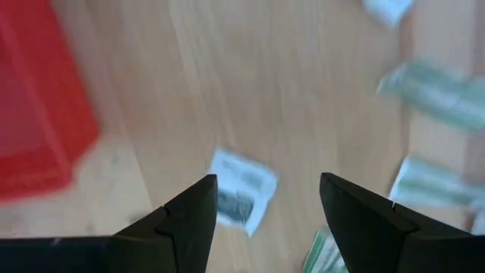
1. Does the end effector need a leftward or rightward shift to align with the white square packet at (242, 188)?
Left
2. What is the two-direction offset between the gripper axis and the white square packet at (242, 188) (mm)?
Left: 12 millimetres; down: 39 millimetres
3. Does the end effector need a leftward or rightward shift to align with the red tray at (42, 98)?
Left
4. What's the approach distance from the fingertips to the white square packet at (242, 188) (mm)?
Around 58 millimetres
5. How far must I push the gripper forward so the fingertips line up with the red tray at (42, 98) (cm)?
Around 0.8 centimetres
